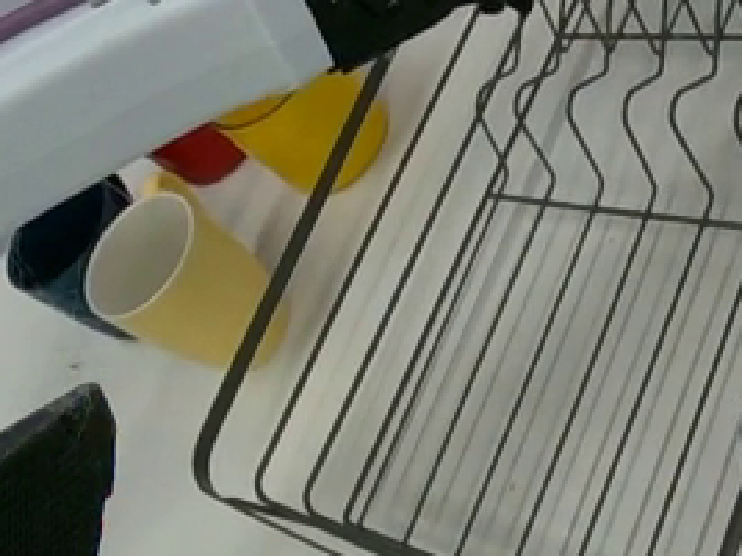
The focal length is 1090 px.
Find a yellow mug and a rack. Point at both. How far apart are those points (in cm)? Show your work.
Yellow mug: at (175, 247), depth: about 64.7 cm
Rack: at (624, 211), depth: about 56.0 cm
Gap in the image plane: about 25.3 cm
Depth gap = 64.7 - 56.0 = 8.7 cm
Distance = sqrt(gap in the image plane^2 + depth gap^2) = sqrt(25.3^2 + 8.7^2) = 26.8 cm
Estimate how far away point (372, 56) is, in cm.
36.7
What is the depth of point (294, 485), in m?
0.598
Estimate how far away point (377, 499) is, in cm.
56.2
